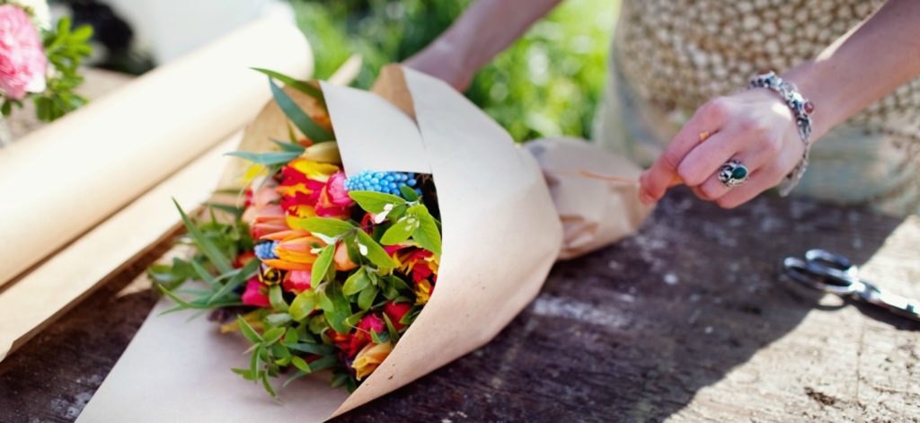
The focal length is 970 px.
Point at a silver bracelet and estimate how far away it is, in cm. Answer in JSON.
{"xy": [800, 116], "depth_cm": 67.9}
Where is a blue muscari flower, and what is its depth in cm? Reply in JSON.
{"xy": [381, 182], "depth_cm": 64.4}
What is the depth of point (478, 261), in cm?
64.7
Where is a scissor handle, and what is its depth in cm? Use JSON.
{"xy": [821, 276], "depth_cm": 78.5}
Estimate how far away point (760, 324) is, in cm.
74.4
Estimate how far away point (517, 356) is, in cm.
72.1
